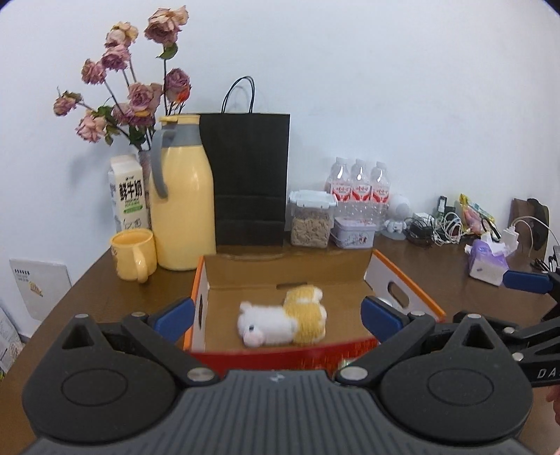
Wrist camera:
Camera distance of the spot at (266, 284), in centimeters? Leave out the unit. 47
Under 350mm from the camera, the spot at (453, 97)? no
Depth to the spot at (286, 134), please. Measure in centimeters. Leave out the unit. 57
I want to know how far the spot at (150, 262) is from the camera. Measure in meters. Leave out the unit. 0.48
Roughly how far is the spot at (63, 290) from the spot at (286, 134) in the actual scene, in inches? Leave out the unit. 40
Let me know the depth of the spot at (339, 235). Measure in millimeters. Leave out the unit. 671
